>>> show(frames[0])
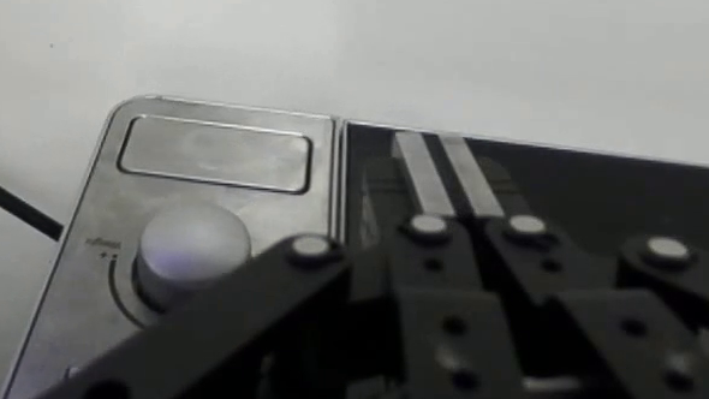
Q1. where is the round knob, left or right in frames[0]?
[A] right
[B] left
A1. B

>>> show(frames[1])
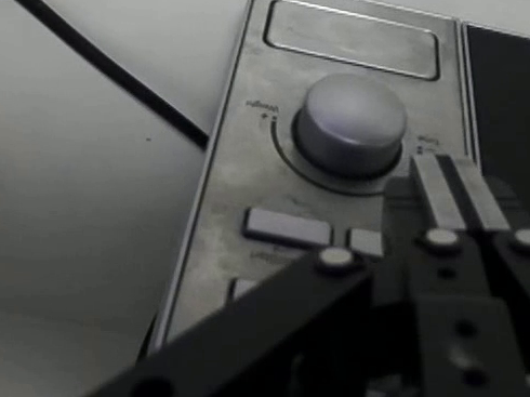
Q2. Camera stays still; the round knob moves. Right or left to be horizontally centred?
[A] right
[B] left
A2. B

